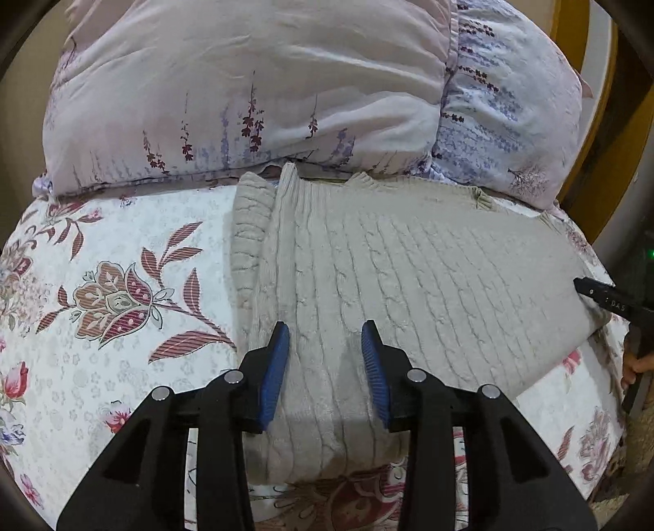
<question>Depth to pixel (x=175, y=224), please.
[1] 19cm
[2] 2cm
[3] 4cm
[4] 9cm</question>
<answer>[1] 19cm</answer>
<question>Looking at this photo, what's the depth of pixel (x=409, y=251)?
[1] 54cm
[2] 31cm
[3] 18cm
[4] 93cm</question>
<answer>[3] 18cm</answer>
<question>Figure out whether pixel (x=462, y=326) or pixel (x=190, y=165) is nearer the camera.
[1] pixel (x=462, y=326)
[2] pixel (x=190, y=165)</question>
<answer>[1] pixel (x=462, y=326)</answer>
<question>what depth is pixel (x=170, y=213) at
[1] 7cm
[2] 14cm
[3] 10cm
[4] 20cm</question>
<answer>[4] 20cm</answer>
